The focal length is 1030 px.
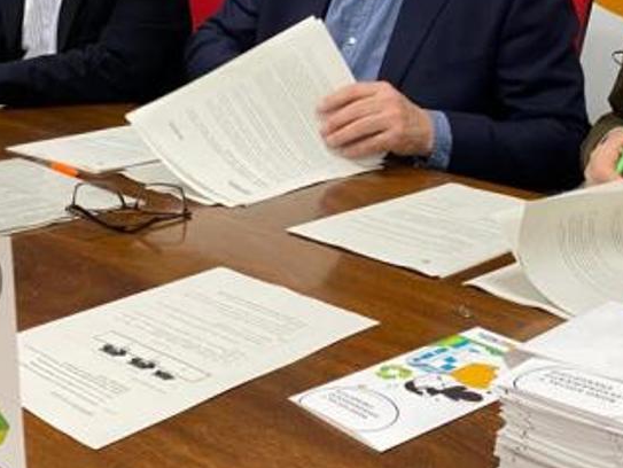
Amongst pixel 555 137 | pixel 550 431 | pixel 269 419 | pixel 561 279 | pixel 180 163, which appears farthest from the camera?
pixel 555 137

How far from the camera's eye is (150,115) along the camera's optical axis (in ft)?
4.42

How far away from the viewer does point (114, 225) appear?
119 cm

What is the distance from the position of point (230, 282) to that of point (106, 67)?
3.68ft

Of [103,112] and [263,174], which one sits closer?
[263,174]

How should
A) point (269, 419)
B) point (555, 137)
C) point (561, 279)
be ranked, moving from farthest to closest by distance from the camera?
1. point (555, 137)
2. point (561, 279)
3. point (269, 419)

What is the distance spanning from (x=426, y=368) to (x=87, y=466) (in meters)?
0.27

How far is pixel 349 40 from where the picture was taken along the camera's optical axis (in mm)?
1875

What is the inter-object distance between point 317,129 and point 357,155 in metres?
0.07

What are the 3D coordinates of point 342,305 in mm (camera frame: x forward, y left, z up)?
(944, -29, -65)

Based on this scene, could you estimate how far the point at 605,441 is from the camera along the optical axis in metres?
0.56

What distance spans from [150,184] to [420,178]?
1.18 ft

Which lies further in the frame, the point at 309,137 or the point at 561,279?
the point at 309,137

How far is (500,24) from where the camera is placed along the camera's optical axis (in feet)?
5.58

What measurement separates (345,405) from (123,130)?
3.43 ft

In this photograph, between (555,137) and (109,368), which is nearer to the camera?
(109,368)

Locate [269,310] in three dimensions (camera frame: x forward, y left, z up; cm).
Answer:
(93, 4, -7)

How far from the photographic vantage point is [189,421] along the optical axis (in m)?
0.74

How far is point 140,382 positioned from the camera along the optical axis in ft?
2.62

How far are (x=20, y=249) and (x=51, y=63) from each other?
93 centimetres

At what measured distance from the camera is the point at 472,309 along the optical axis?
93cm

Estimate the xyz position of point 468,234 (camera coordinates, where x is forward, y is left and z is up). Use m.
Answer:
(1.13, -0.17, 0.00)

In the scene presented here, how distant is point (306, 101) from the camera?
144cm
